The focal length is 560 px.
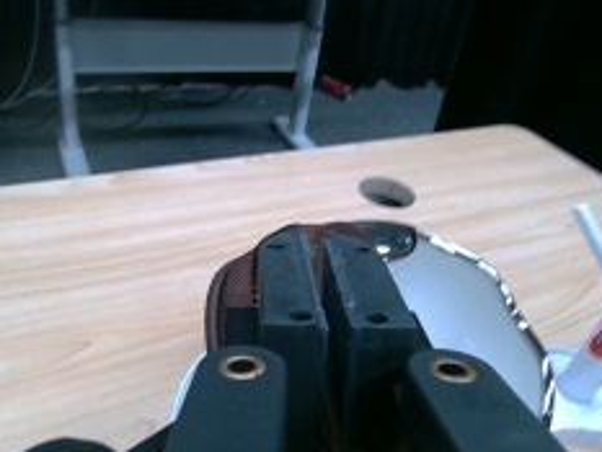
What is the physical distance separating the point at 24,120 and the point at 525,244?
1807 mm

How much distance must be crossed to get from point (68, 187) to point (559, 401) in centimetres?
36.4

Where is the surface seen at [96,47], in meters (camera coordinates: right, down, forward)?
(-0.577, -0.503, 1.560)

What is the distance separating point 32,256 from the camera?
1.161ft

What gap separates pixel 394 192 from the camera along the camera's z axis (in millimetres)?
502

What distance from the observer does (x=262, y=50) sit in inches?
70.18

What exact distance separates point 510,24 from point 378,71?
1001mm

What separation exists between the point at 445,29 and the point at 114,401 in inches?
96.35

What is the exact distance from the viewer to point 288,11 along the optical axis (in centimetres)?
185.6

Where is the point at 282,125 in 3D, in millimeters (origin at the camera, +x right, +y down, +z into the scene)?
(-70, -365, 2063)

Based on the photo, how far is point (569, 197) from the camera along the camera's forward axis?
1.802ft

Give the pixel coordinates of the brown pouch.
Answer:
(226, 311)

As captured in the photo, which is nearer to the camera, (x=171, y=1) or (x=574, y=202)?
(x=574, y=202)

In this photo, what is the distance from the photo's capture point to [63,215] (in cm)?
39.4

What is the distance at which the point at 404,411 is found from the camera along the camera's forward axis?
0.241 ft

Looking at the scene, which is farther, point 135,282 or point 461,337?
point 135,282

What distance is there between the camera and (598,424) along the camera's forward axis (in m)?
0.306

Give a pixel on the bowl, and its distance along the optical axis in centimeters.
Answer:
(461, 308), 25.0 centimeters

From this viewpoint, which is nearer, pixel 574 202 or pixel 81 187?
pixel 81 187
